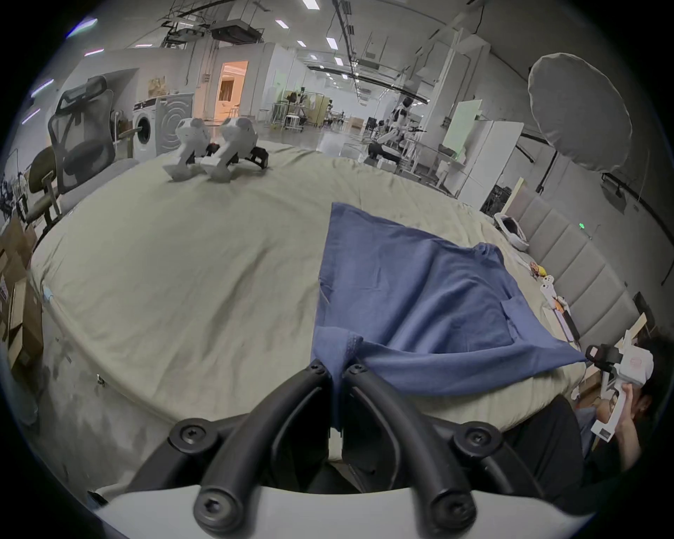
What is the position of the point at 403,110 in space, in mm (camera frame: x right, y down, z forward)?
(1298, -3148, 2934)

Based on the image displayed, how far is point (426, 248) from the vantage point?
42.0 centimetres

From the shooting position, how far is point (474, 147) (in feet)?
8.83

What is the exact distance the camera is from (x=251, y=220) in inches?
13.59

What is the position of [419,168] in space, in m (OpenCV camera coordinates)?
(2.153, -2.659, 4.498)

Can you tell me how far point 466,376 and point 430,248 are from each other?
30.5cm

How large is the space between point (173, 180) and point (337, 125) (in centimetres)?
704.1

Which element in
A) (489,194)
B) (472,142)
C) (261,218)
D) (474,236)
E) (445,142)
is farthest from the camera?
(445,142)

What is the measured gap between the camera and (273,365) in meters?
0.18

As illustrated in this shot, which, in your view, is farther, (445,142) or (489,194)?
(445,142)

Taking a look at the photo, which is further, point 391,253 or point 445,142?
point 445,142

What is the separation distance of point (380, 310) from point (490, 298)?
0.887ft

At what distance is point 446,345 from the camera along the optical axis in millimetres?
239

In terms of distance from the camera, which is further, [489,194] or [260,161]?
[489,194]

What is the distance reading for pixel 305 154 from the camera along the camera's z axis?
80.1 centimetres

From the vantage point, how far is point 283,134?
3.95 metres

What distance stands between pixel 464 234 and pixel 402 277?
471 millimetres

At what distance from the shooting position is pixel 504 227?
835 millimetres

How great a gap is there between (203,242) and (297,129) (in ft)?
19.13

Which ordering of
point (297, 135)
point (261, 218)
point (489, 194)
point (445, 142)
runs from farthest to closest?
point (297, 135)
point (445, 142)
point (489, 194)
point (261, 218)

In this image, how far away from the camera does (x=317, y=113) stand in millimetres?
5355

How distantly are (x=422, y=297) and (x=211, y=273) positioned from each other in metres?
0.32

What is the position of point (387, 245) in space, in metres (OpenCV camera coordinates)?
(0.101, -0.051, 0.390)
